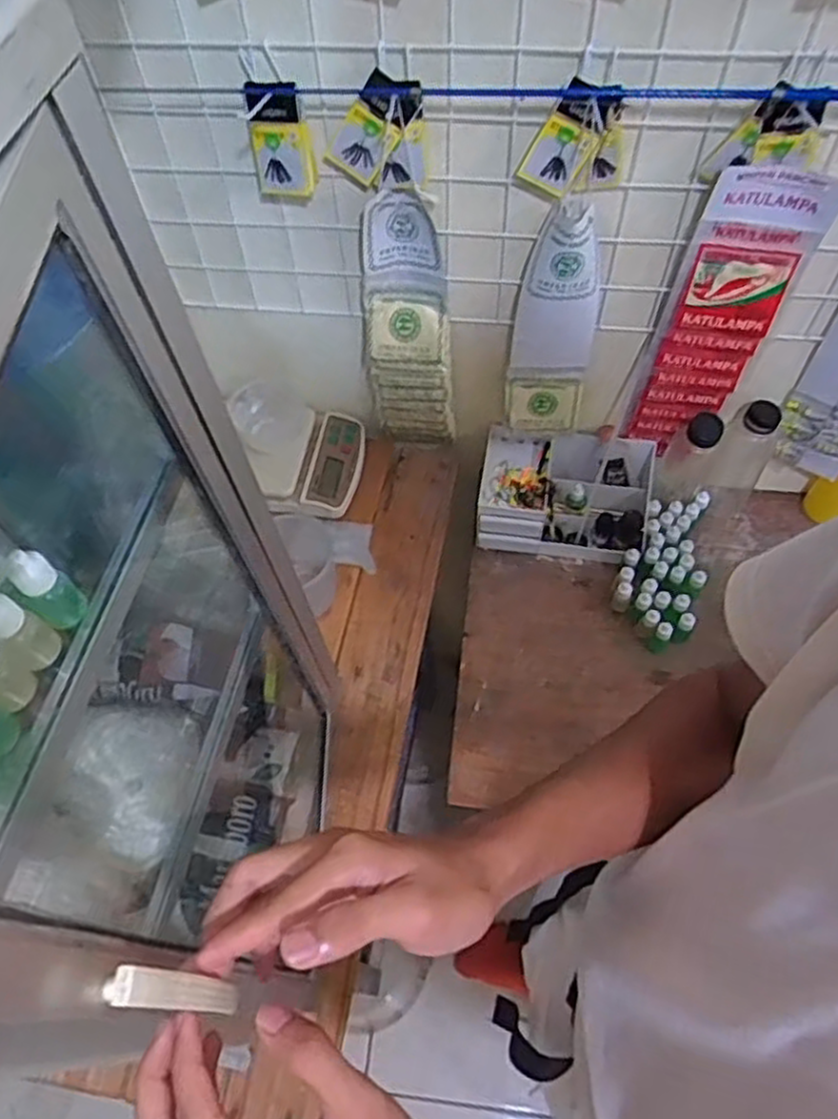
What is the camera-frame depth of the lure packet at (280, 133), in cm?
70.4
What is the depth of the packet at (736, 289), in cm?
77.1
